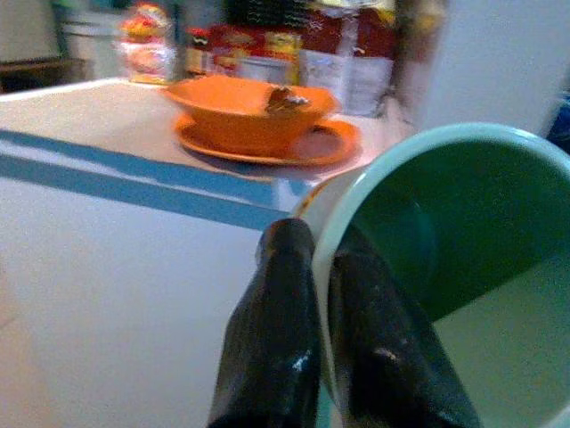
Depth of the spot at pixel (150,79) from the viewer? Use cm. 68.6 centimeters
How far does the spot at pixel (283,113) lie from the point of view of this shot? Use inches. 12.5 inches
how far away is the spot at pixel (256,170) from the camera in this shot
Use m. 0.347 meters
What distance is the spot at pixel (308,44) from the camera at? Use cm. 56.5 centimeters
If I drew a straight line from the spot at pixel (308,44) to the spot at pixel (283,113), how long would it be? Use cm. 30.5 centimeters
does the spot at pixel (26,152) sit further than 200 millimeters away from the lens yes
